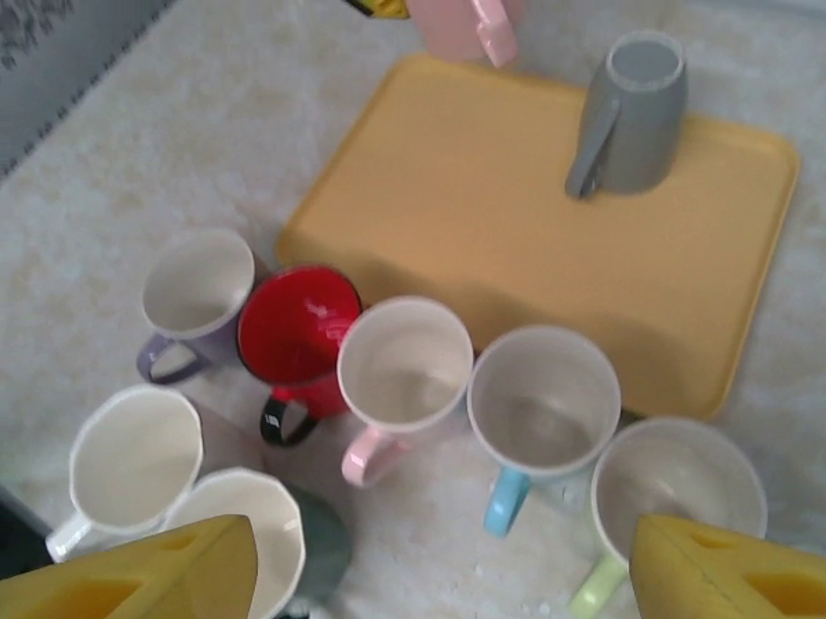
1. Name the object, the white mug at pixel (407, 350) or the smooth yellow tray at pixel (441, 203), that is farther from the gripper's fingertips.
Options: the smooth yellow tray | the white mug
the smooth yellow tray
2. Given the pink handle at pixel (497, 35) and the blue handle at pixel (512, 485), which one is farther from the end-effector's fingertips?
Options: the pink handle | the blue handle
the pink handle
